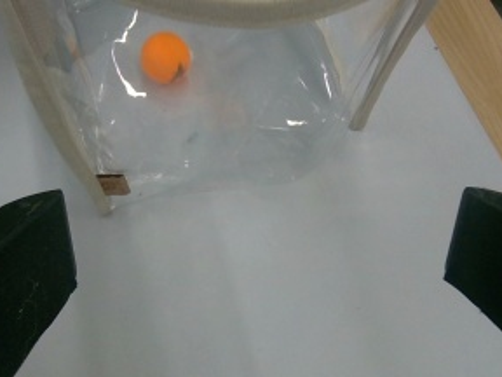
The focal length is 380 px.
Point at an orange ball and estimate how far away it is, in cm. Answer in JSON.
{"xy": [164, 49], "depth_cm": 30.7}
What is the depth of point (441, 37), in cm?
37.8
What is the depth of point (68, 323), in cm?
27.2
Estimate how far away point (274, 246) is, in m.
0.294
